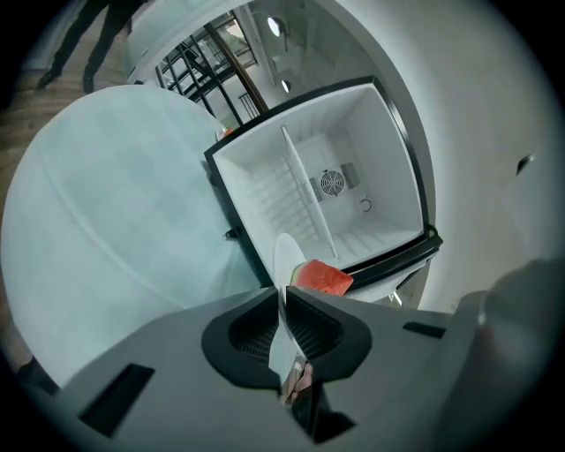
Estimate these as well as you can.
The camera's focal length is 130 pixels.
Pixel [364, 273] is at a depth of 26.1 cm.
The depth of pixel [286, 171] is 45.9 cm.
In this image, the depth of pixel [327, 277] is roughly 14.2 cm.
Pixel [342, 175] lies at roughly 42.9 cm from the camera.
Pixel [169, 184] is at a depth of 20.2 cm.
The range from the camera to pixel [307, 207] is 47.9 cm.
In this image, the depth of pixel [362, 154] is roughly 38.5 cm.
